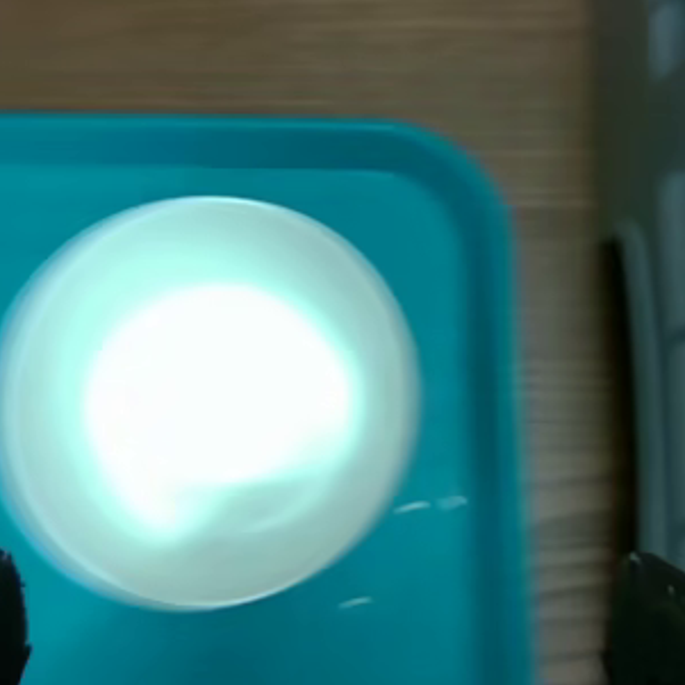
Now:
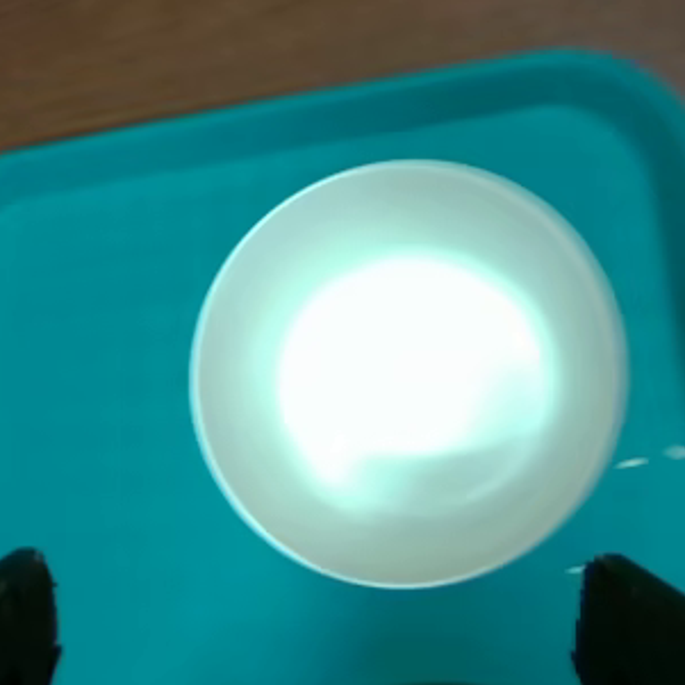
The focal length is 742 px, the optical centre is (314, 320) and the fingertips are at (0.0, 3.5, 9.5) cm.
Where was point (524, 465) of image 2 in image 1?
[319, 497]
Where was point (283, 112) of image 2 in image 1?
[128, 130]
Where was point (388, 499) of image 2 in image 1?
[186, 521]
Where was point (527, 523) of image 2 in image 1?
[312, 552]
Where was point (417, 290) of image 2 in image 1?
[239, 321]
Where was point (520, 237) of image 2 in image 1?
[340, 285]
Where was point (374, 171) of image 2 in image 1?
[211, 203]
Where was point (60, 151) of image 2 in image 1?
out of view
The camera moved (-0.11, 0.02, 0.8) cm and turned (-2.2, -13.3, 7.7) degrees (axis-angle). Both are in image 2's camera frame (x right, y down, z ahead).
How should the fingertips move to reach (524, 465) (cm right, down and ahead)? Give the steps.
Same point in image 1: (319, 497)
Lens distortion: small
Corrected for the turn = (319, 497) rotated by (2.2, 13.3, -7.7) degrees = (516, 458)
Parallax in x = 516 − 524 = -8 px, too small to triangulate
Depth by eye ≈ 21.6 cm
Right of the camera = (x − centre x) × depth / focal length = (524 − 314) × 21.6 / 742 = 6.1 cm
Down from the camera = (y − centre y) × depth / focal length = (465 − 320) × 21.6 / 742 = 4.2 cm
Offset = (right, down, depth) − fingertips = (6.1, 4.2, 21.6) − (0.0, 3.5, 9.5) = (6.1, 0.7, 12.1) cm
If I closed now, would that point be between the fingertips? no
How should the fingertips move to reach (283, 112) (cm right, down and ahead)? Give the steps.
Same point in image 1: (128, 130)
Lens distortion: small
Corrected for the turn = (128, 130) rotated by (2.2, 13.3, -7.7) degrees = (278, 121)
Parallax in y = 121 − 112 = 9 px, too small to triangulate
Depth by eye ≈ 28.6 cm
Right of the camera = (x − centre x) × depth / focal length = (283 − 314) × 28.6 / 742 = -1.2 cm
Down from the camera = (y − centre y) × depth / focal length = (112 − 320) × 28.6 / 742 = -8.0 cm
Offset = (right, down, depth) − fingertips = (-1.2, -8.0, 28.6) − (0.0, 3.5, 9.5) = (-1.2, -11.5, 19.1) cm
If I closed now, would that point be between the fingertips? no
